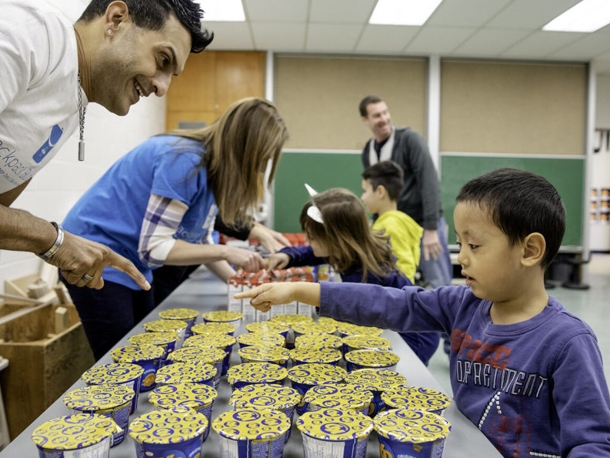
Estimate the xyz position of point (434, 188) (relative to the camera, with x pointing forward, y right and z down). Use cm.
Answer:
(334, 87, -27)

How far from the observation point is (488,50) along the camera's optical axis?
19.7 feet

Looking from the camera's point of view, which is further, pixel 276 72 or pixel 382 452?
pixel 276 72

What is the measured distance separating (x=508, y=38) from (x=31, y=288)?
538cm

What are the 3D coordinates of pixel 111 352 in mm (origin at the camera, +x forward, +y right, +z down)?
(1085, -436, 278)

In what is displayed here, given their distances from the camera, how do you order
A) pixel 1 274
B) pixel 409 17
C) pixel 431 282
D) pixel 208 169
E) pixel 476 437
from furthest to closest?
pixel 409 17
pixel 431 282
pixel 1 274
pixel 208 169
pixel 476 437

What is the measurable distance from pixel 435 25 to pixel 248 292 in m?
4.89

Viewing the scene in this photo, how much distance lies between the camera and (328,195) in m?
1.88

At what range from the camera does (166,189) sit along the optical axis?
1.51 meters

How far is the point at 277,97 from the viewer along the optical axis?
6204mm

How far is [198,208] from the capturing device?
1.70 metres

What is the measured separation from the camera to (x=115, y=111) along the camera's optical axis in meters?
1.11

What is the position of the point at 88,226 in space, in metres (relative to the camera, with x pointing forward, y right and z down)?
(1.62, -0.73, -0.01)

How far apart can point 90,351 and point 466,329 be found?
221 centimetres

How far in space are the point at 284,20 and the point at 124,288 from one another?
4225mm

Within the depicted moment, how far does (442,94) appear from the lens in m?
6.35

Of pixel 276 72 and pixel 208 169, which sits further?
pixel 276 72

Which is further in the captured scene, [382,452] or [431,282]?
[431,282]

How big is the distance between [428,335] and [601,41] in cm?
562

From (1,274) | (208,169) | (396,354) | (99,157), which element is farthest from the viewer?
(99,157)

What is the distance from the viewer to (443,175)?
250 inches

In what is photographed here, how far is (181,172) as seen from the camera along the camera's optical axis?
5.06 feet

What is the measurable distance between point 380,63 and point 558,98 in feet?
7.79
